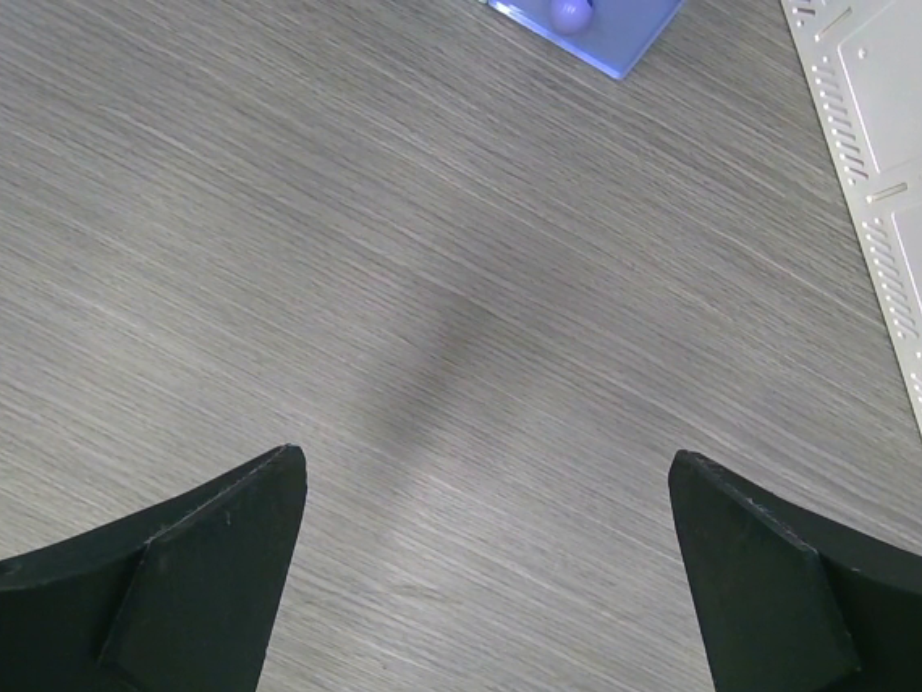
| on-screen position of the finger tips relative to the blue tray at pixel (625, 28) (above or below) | below |
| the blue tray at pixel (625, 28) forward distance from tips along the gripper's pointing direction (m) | 0.244 |
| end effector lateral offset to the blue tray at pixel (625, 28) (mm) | right: 64 |
